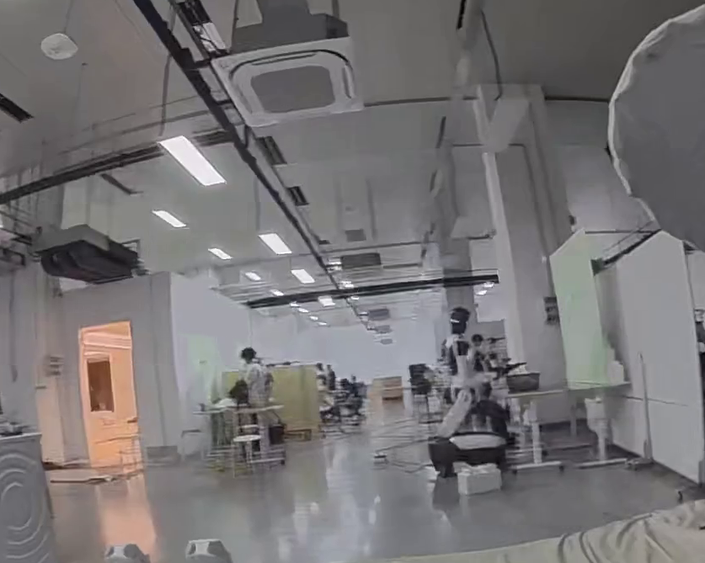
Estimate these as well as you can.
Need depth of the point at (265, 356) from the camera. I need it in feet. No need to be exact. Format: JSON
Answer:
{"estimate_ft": 25}
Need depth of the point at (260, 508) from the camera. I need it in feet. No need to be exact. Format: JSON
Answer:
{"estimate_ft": 12}
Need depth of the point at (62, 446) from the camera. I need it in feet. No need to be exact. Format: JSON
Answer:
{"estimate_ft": 21}
